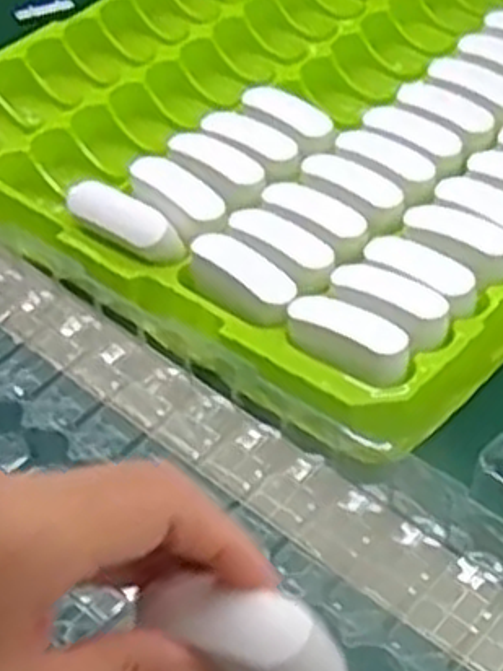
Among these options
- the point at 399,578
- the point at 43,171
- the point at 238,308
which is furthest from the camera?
the point at 43,171

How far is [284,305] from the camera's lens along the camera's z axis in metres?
0.52

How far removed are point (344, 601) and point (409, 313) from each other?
0.503ft

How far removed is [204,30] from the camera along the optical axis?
2.384 feet

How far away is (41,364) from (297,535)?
0.17 meters

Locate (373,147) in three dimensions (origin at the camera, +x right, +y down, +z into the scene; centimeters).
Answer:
(7.0, -10.5, 61.0)

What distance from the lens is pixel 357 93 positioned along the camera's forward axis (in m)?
0.71

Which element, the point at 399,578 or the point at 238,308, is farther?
the point at 238,308

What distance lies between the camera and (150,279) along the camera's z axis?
22.08 inches

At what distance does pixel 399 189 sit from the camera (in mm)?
583

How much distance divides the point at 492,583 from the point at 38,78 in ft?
1.52

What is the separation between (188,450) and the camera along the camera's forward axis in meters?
0.50

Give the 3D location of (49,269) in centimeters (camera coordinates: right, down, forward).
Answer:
(-10.2, -3.2, 57.3)

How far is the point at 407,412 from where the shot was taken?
49.2cm

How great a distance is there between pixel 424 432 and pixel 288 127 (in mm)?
219

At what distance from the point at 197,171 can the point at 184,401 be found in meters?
0.15

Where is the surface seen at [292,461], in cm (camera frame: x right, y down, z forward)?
(1.9, 5.9, 48.7)

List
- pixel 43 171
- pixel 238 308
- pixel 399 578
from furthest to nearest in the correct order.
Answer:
1. pixel 43 171
2. pixel 238 308
3. pixel 399 578

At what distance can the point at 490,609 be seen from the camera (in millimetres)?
418

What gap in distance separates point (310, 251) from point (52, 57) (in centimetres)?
27.0

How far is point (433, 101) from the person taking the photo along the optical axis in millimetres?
635
